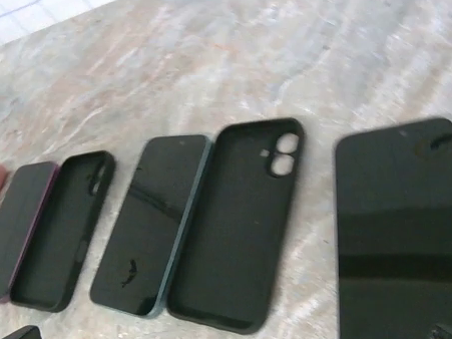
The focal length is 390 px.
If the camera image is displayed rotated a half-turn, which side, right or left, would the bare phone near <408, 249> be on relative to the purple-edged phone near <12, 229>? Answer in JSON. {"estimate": "left"}
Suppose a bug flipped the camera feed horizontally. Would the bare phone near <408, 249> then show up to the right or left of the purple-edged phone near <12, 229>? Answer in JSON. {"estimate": "left"}
